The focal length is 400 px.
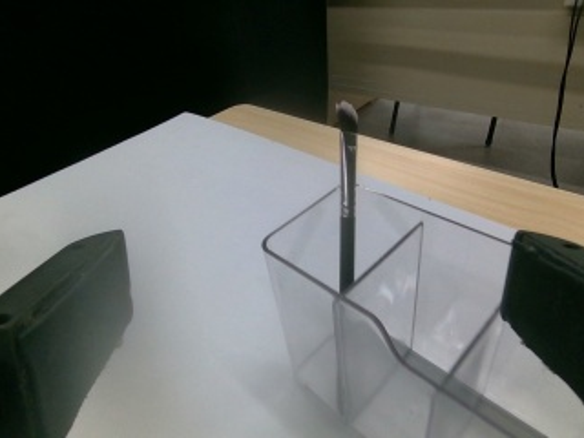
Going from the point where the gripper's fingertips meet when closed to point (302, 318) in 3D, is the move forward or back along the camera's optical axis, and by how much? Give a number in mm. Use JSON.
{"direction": "forward", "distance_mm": 64}

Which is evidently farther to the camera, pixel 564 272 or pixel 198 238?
pixel 198 238

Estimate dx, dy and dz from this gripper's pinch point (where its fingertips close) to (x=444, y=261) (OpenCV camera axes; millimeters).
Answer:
(61, 13, 64)

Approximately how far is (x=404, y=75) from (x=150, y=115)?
38.42 inches

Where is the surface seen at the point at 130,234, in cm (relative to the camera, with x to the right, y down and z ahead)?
(-14.8, 1.4, 35.8)

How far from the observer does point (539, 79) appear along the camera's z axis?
46.00 inches

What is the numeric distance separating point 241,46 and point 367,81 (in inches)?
28.09

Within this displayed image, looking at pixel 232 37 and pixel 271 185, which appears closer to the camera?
pixel 271 185

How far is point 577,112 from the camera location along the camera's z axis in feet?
3.786

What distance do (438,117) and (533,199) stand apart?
66.69 inches

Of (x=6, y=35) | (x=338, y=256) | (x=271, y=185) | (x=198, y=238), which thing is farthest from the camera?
(x=6, y=35)

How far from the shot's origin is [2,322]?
0.186 feet

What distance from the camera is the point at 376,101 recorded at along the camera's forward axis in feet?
7.034

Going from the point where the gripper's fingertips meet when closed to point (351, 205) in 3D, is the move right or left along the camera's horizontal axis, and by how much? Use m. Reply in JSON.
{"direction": "right", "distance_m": 0.022}

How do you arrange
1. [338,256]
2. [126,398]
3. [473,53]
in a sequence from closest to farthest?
[338,256], [126,398], [473,53]

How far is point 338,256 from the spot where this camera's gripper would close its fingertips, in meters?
0.096

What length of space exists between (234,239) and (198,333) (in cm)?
9.4

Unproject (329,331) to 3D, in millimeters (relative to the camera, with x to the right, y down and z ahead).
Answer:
(15, 45, 161)

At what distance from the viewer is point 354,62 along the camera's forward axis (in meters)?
1.558

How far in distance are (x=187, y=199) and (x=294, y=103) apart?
93.0 centimetres

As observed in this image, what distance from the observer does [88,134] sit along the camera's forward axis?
76.4 centimetres

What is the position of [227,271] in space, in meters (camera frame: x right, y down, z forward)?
(-0.050, 0.040, 0.304)

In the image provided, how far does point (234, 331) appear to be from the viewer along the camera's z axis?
0.848ft

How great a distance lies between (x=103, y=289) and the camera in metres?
0.077

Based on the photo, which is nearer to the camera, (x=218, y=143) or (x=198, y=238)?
(x=198, y=238)

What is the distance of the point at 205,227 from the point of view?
353mm

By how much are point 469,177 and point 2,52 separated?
708 millimetres
